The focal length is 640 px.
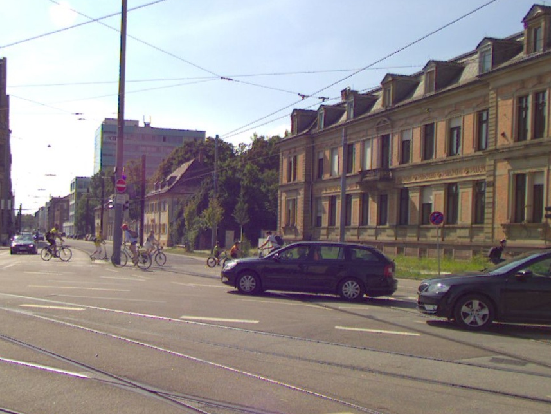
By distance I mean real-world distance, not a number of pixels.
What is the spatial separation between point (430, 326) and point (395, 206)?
3831cm

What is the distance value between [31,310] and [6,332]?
8.56 feet

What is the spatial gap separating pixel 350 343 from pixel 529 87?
3181cm

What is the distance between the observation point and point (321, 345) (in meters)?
8.92

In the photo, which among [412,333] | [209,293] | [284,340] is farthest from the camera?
[209,293]

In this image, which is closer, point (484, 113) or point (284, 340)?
point (284, 340)

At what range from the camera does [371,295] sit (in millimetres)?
17559

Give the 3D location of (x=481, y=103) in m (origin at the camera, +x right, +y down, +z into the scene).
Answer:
(12.04, -5.93, 41.93)

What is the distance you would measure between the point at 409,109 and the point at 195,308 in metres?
38.6

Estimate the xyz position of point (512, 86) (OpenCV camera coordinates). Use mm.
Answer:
(12681, -6271, 38533)

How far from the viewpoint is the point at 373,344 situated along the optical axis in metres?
9.21

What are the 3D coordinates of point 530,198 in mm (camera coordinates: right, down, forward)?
(13328, -355, 37587)

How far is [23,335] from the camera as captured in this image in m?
8.38

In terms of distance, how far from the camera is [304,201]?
61.3 metres

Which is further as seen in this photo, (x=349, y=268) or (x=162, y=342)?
(x=349, y=268)

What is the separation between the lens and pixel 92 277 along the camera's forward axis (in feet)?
62.3

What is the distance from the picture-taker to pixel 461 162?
43.1 m

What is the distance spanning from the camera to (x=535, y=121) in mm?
36953

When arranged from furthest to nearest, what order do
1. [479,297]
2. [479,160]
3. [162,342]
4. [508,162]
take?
[479,160] > [508,162] > [479,297] > [162,342]

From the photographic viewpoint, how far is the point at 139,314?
11.2m

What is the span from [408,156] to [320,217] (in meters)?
13.7

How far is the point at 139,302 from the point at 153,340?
4593 millimetres

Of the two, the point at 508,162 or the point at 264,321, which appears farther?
the point at 508,162
